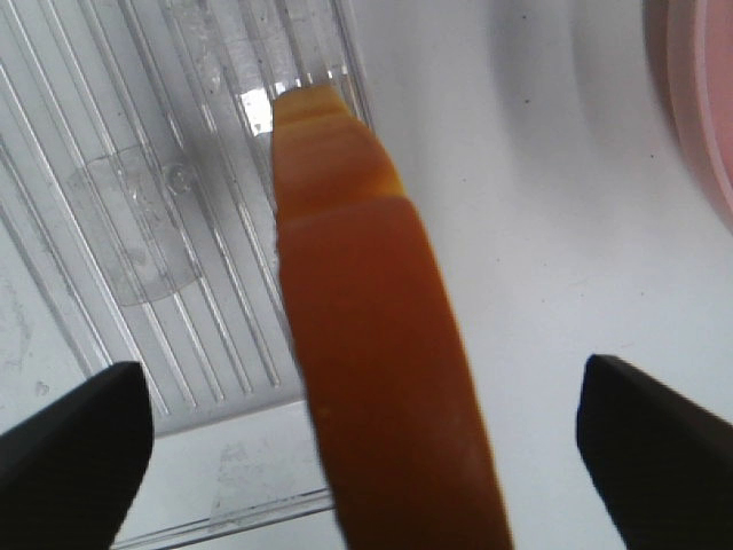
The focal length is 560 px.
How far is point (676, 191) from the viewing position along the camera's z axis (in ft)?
0.653

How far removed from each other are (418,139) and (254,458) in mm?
123

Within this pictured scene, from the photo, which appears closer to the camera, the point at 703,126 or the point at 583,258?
the point at 703,126

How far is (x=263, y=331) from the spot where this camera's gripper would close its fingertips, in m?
0.095

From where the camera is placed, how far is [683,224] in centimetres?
20.3

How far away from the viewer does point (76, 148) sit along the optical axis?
183mm

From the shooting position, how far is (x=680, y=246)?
0.206 meters

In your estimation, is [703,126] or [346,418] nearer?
[346,418]

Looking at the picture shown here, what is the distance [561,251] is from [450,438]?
15.4cm

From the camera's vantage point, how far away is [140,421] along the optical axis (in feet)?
0.376

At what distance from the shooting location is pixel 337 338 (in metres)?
0.065

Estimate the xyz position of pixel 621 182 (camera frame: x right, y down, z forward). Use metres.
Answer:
(0.089, -0.023, 0.197)

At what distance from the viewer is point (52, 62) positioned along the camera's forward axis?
174mm

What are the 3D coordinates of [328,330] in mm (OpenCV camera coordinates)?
(-4, 9, 66)

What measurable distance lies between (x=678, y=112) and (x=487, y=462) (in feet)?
0.498

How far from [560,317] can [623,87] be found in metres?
0.084

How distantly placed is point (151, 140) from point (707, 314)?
0.210m

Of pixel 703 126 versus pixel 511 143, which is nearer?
pixel 703 126

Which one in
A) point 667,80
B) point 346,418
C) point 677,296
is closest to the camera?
point 346,418

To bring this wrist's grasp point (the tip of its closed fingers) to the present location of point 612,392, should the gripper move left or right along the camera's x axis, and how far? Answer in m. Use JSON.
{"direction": "right", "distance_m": 0.047}

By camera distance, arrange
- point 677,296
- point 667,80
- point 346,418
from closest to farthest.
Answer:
point 346,418 → point 667,80 → point 677,296

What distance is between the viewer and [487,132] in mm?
189

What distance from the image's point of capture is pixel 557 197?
19.8 centimetres

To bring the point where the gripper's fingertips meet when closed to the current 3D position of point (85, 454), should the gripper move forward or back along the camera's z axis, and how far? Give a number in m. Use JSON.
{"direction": "back", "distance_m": 0.027}

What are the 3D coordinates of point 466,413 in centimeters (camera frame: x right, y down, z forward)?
(1.2, 1.9, 6.6)

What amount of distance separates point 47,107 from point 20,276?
0.199 feet

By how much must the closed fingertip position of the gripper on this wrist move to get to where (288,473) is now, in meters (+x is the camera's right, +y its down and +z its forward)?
(-0.025, 0.042, 0.066)
